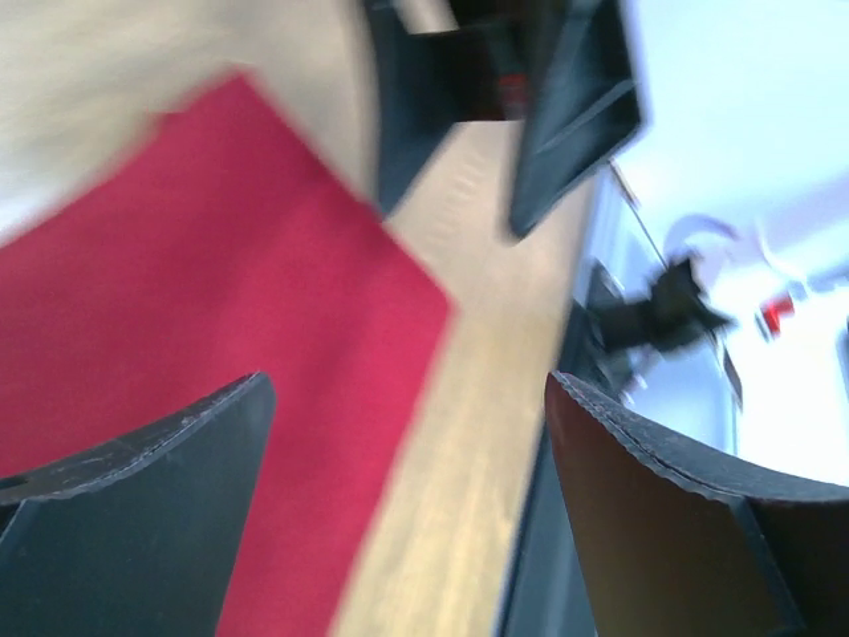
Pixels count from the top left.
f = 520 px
the red cloth seen at 174,293 sideways correction - Left: 11.9 cm
TCP to the red cloth seen at 174,293 along tool axis - 9.2 cm
